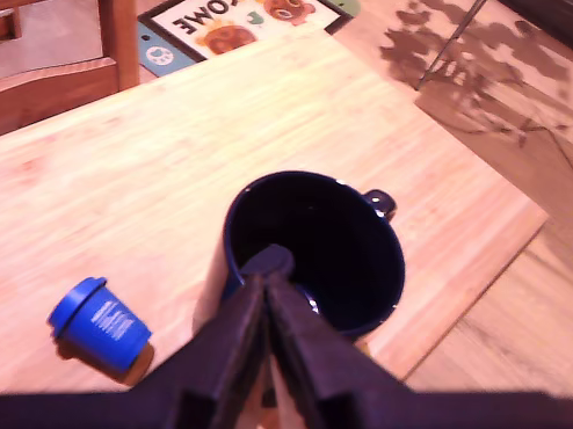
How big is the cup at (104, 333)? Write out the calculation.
Physical size ≈ 4.5 cm
Edge pixels: (66, 295), (133, 362)
Size in the image = sqrt((133 - 66)^2 + (362 - 295)^2) = 95 px
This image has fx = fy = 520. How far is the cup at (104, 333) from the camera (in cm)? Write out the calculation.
Depth = focal length * physical size / size in the image = 520 * 4.5 / 95 = 24.6 cm
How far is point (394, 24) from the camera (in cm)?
188.5
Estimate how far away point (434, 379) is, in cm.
108.2
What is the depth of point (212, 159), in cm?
36.6
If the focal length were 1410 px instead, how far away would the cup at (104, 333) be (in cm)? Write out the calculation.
Depth = focal length * physical size / size in the image = 1410 * 4.5 / 95 = 66.8 cm
